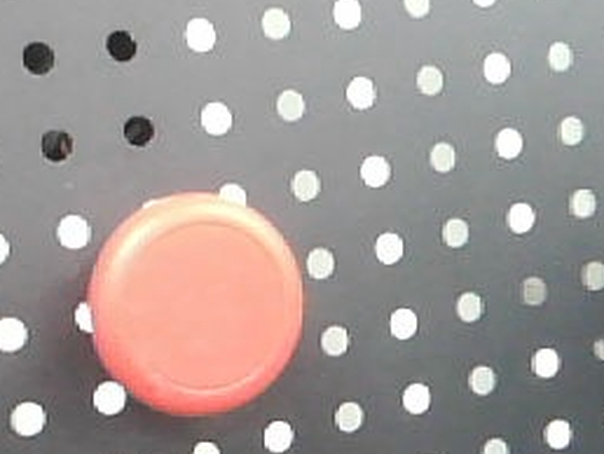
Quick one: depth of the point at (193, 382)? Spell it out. Two hundred five millimetres.
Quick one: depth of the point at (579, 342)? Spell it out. Two hundred sixty millimetres.
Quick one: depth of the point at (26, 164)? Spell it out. Two hundred nine millimetres.
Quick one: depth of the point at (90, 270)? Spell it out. Two hundred fourteen millimetres.
